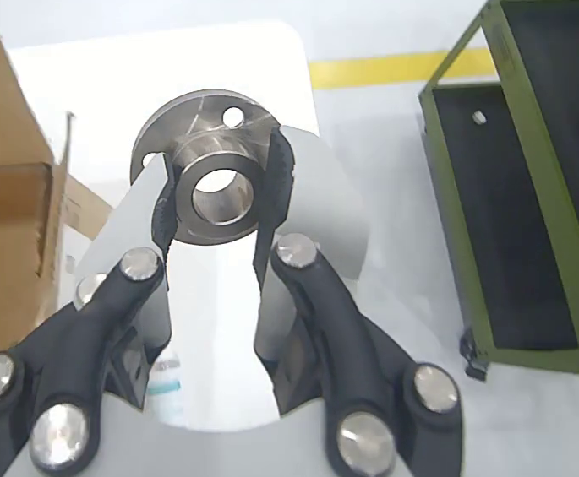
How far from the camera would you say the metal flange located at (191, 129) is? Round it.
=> About 13 centimeters from the camera.
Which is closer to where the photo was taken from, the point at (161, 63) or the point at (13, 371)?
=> The closer one is the point at (13, 371).
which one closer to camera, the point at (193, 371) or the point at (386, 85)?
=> The point at (193, 371) is closer to the camera.
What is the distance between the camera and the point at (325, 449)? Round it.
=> Around 7 centimeters.
